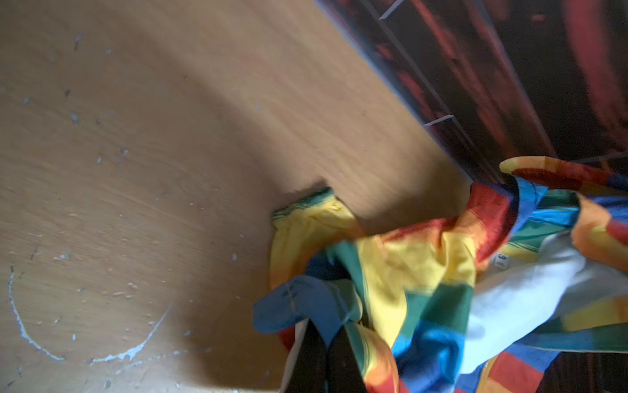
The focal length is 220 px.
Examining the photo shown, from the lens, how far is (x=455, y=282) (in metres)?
0.251

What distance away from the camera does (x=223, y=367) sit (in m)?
0.208

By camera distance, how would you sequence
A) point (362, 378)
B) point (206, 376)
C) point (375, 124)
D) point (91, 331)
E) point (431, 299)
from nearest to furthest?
1. point (362, 378)
2. point (91, 331)
3. point (206, 376)
4. point (431, 299)
5. point (375, 124)

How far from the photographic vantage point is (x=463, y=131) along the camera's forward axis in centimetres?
47.3

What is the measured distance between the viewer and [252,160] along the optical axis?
25.0 cm

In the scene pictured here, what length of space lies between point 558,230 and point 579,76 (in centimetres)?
22.4

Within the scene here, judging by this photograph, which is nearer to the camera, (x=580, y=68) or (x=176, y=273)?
(x=176, y=273)

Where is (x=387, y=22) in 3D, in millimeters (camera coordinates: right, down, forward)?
(101, -264, 349)

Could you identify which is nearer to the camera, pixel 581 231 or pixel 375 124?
pixel 581 231

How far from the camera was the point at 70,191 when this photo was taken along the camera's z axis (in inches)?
6.61

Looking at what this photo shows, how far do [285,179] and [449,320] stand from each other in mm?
228

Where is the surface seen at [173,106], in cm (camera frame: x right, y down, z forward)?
(-14.5, -8.5, 21.3)

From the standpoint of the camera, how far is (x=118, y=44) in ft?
0.641

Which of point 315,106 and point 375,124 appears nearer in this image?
point 315,106

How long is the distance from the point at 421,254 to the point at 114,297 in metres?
0.292

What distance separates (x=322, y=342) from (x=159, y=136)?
223mm

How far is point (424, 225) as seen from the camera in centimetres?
27.6

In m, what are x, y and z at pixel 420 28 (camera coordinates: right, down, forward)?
(0.150, -0.247, 0.340)

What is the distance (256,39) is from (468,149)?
48.8 cm

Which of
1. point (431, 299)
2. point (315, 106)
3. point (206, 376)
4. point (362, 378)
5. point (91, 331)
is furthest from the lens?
point (315, 106)

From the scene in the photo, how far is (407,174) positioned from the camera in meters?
0.409

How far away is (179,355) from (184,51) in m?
0.270

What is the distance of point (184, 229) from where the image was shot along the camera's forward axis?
20.5 cm
